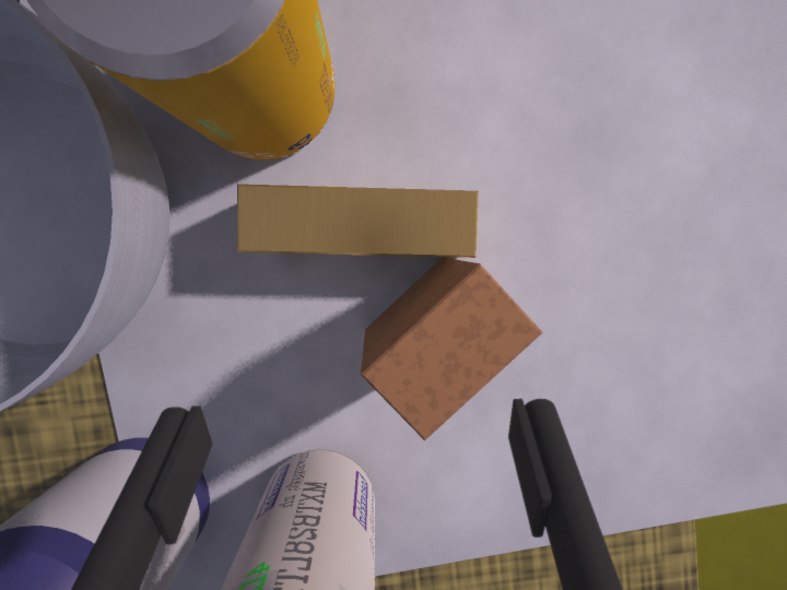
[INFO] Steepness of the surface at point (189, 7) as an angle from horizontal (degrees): 0
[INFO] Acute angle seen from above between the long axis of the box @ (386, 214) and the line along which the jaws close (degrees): 3
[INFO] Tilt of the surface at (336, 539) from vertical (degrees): 0
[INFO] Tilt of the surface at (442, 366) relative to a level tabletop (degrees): 0
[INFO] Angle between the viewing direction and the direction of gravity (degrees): 6
